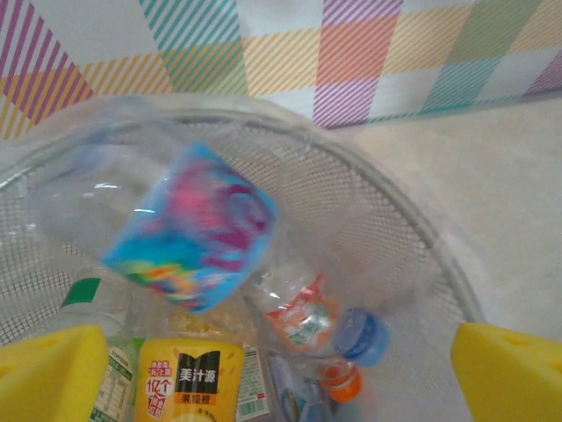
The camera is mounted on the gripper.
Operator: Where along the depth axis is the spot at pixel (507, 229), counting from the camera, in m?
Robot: Its depth is about 0.442 m.
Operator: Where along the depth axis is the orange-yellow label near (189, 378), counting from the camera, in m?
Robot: Its depth is about 0.181 m.
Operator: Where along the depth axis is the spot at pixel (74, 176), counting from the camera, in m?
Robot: Its depth is about 0.183 m.
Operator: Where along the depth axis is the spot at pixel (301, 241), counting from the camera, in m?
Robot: Its depth is about 0.236 m.
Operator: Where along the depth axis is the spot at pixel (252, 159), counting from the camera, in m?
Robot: Its depth is about 0.209 m.
